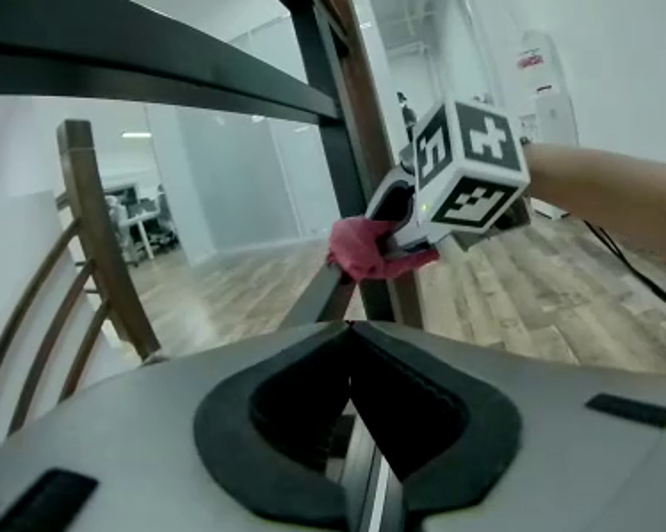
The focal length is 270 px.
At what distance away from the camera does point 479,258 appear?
151.0 centimetres

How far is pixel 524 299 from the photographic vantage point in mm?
1046

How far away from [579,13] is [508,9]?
3.423ft

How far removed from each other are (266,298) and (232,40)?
111.34 inches

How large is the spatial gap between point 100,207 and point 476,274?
1992 mm

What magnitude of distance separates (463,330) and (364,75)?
990 millimetres

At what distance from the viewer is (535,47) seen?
3.662ft

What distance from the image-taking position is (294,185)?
9.240 ft

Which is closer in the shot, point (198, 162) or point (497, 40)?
point (497, 40)

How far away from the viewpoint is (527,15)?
115.4cm

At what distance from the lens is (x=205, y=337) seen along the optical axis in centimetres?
147.2

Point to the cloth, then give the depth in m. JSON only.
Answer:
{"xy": [362, 251], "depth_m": 0.306}

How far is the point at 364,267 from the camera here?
307 mm

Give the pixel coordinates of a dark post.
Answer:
(337, 77)

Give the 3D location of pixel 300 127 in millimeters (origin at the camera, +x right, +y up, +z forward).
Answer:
(-361, 1412, 2525)

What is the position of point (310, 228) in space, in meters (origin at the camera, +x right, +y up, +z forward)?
(-0.250, 0.407, 2.994)

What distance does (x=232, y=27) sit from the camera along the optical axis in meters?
2.191

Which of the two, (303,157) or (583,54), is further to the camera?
(303,157)

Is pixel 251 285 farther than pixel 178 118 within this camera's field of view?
No
